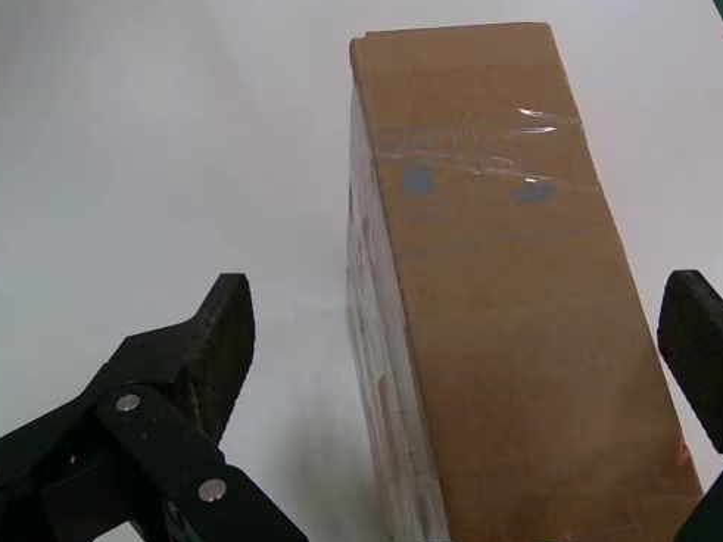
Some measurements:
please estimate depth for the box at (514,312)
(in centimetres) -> 13.2 cm
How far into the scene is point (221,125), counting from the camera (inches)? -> 16.2 in
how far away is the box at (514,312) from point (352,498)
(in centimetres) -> 23.7 cm
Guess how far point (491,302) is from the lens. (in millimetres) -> 133 mm
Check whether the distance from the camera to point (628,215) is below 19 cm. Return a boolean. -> false
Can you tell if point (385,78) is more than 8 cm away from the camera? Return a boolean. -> true
